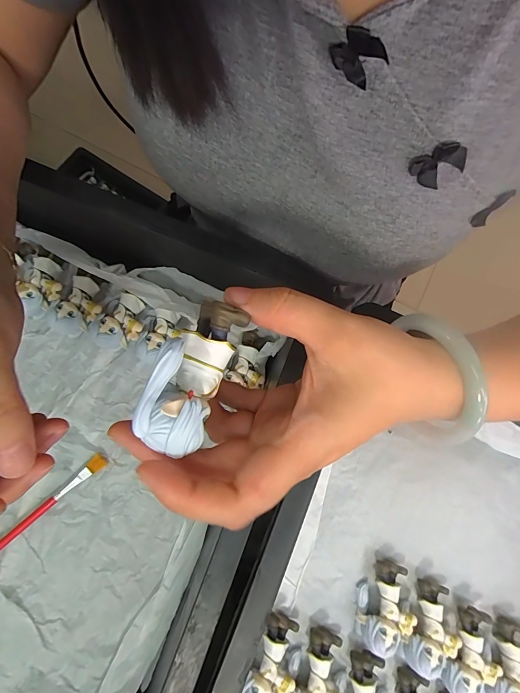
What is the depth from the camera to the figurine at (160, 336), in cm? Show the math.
Opposite edges: (150, 307), (151, 365)
Actual size across the view ≈ 4.9 cm
Size in pixels = √((151 - 150)² + (365 - 307)²) = 58 px
Focal length ≈ 350 px
Depth = focal length · actual size / size in pixels = 350 · 4.9 / 58 = 29.6 cm
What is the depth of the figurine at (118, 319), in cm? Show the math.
Opposite edges: (120, 291), (120, 345)
Actual size across the view ≈ 4.6 cm
Size in pixels = 345 - 291 = 54 px
Depth = focal length · actual size / size in pixels = 350 · 4.6 / 54 = 29.8 cm
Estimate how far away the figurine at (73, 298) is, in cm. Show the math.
Opposite edges: (88, 275), (64, 333)
Actual size across the view ≈ 5.4 cm
Size in pixels = √((88 - 64)² + (333 - 275)²) = 63 px
Depth = focal length · actual size / size in pixels = 350 · 5.4 / 63 = 30.0 cm
